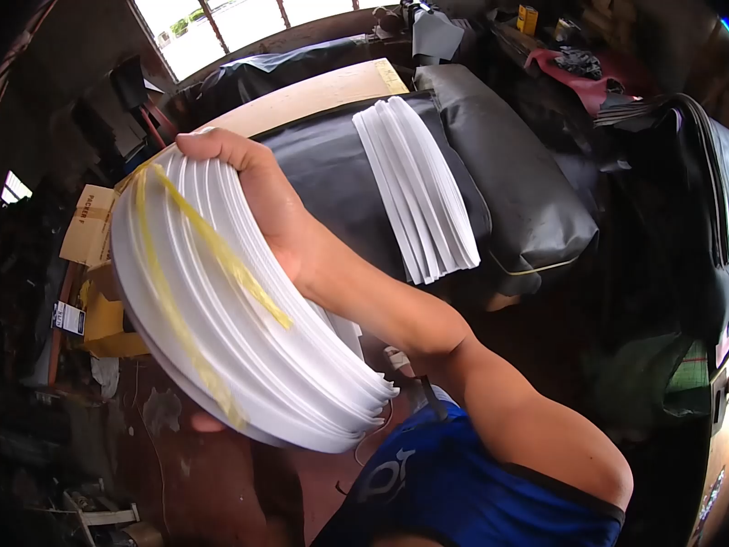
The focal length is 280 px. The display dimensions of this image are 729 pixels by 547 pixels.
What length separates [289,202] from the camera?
0.172 meters

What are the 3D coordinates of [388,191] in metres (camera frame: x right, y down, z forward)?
(0.062, -0.216, 0.714)

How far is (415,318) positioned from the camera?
0.269 metres

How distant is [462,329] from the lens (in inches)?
11.86

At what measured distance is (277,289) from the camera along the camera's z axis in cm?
16.1

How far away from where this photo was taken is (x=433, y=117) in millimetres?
879

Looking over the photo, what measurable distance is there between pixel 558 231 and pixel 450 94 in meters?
0.681

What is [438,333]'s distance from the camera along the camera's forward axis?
28.3cm

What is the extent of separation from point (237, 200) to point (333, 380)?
0.147 m

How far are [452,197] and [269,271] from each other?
0.600m

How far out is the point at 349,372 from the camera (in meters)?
0.219

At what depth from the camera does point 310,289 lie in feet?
0.677

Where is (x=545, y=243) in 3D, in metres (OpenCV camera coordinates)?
(0.476, -0.080, 0.627)

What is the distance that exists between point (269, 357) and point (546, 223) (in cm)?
74.1

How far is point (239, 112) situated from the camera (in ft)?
4.036

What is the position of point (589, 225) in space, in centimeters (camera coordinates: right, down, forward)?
(67.0, -14.5, 62.7)
